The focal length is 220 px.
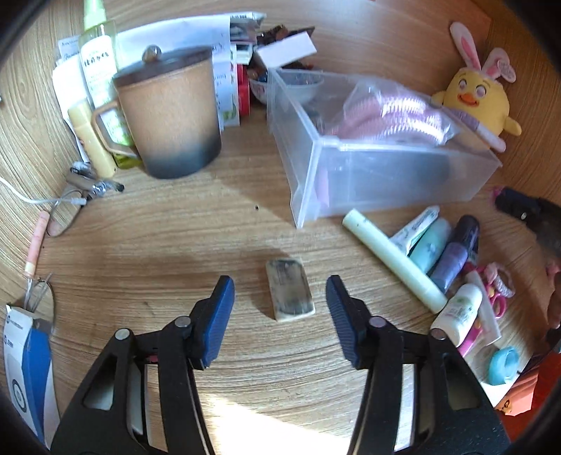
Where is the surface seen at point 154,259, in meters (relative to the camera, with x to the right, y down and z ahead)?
(-0.095, 0.024, 0.142)

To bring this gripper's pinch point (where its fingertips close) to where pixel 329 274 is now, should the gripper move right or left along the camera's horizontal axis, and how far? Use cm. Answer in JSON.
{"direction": "right", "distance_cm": 3.4}

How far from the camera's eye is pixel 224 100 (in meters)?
0.22

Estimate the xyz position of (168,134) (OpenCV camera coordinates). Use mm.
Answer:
(-90, -74, 144)

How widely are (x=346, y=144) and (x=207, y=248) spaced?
0.12 m

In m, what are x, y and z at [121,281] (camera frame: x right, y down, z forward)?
(-0.121, 0.041, 0.128)

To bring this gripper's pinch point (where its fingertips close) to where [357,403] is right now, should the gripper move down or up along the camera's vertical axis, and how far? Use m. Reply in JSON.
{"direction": "down", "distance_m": 0.074}

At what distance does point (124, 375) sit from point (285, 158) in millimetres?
192

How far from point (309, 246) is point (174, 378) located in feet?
0.41

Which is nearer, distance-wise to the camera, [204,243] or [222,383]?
[222,383]

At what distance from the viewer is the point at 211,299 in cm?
9.1

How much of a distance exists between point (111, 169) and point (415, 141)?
287 millimetres

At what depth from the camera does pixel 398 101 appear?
0.09m

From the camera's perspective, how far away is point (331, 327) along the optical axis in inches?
4.84

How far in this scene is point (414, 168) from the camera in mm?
134

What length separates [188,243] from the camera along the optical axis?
0.15 meters

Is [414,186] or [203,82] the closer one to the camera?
[203,82]

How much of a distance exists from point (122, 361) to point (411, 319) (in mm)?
169

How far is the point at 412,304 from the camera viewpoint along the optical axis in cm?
13.1

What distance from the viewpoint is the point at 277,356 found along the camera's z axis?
4.39 inches

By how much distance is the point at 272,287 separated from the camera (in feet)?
0.42

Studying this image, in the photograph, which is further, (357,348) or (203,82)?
(203,82)

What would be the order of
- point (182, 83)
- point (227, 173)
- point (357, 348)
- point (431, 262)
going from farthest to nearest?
point (227, 173), point (431, 262), point (182, 83), point (357, 348)

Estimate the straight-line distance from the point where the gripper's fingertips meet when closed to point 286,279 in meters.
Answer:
0.005

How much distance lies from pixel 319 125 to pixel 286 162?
89 millimetres

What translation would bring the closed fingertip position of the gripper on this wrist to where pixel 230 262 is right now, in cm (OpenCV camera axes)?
(-3.4, -1.0, 1.5)

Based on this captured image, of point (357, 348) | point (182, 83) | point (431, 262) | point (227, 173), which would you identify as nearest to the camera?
point (357, 348)
